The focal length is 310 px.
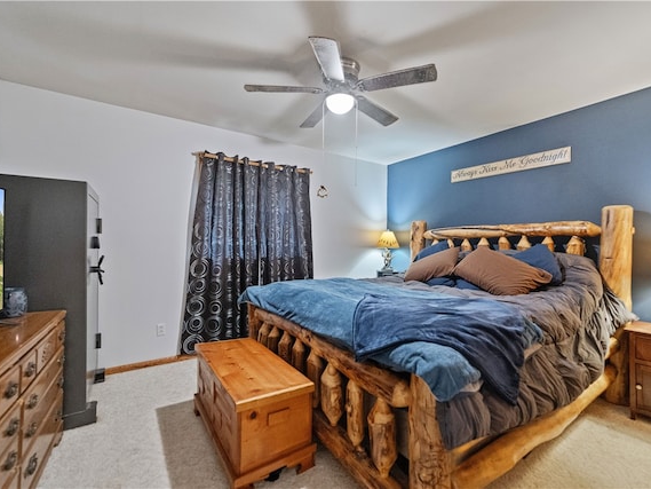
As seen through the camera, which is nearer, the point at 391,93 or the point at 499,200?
the point at 391,93

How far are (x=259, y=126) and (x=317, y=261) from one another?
1.80 m

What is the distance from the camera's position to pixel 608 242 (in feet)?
7.72

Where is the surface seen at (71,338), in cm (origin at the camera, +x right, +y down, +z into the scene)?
(-156, 58, 192)

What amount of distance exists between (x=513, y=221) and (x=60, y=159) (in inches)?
169

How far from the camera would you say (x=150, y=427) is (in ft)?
6.42

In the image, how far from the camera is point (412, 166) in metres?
4.36

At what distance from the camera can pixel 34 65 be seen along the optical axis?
2214 mm

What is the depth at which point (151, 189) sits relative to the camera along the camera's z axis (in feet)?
9.92

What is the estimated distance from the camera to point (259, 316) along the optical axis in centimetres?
245

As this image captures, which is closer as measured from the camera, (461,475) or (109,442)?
(461,475)

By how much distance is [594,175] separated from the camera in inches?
103

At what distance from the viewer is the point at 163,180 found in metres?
3.08

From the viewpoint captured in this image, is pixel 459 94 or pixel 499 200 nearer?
pixel 459 94

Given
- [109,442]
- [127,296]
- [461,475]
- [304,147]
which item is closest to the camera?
[461,475]

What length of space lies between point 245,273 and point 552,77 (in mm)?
3201

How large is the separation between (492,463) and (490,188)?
290 centimetres

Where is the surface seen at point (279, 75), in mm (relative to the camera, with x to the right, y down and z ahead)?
(-337, -1260, 2287)

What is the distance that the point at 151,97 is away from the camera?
268cm

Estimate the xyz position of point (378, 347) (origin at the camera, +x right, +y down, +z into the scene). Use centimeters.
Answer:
(21, 41, 122)

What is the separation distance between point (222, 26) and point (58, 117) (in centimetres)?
184

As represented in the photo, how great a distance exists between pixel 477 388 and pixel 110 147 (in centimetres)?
335

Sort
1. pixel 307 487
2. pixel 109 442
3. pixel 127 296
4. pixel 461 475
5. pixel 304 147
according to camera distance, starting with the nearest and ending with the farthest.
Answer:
pixel 461 475 → pixel 307 487 → pixel 109 442 → pixel 127 296 → pixel 304 147
